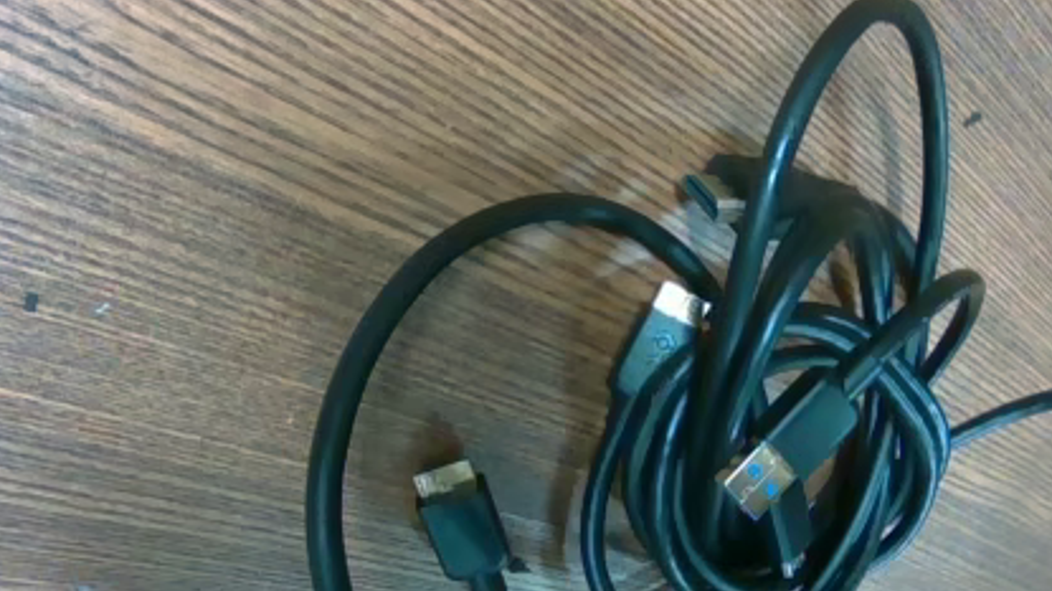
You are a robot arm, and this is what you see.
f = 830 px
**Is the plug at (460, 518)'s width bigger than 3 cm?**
Nope.

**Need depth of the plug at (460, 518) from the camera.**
About 16.8 cm.

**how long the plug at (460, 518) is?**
About 2.5 cm.

